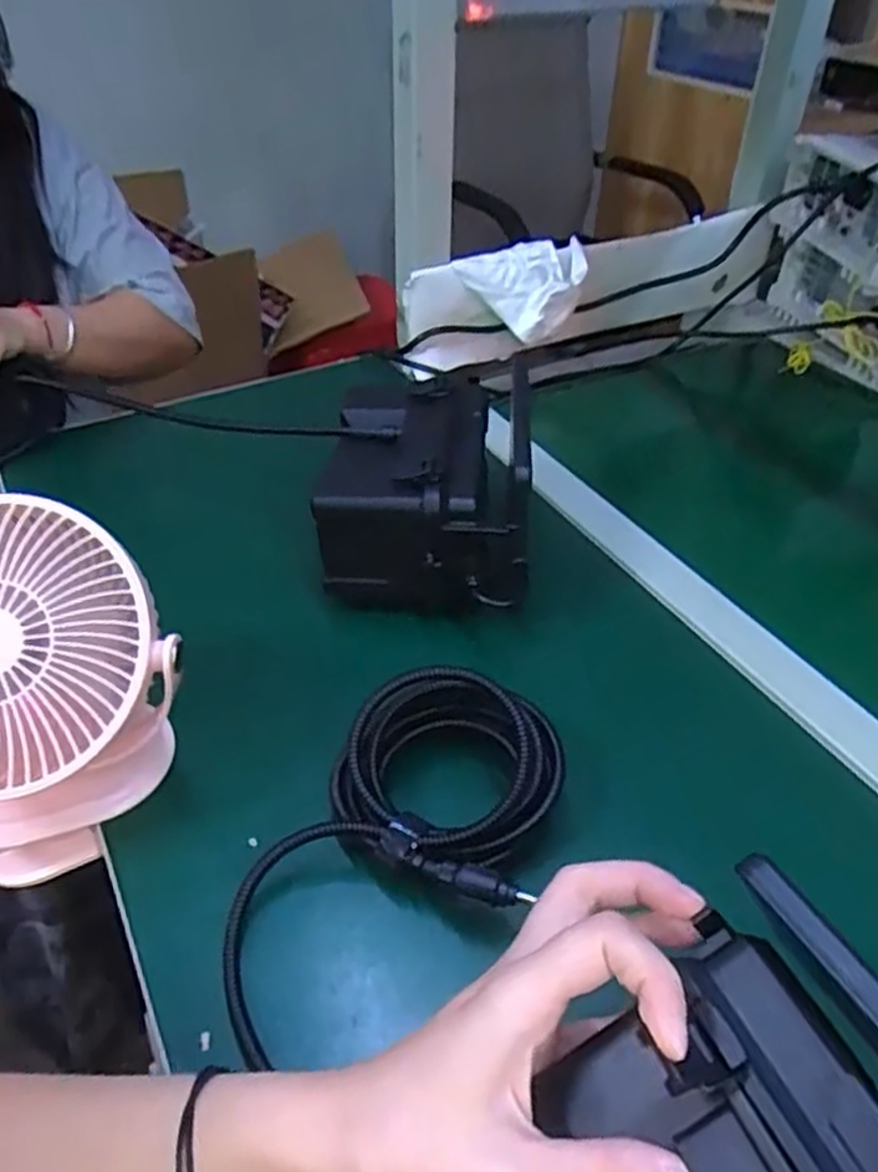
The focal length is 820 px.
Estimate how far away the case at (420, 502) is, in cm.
61.3
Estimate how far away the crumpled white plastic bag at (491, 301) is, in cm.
87.7
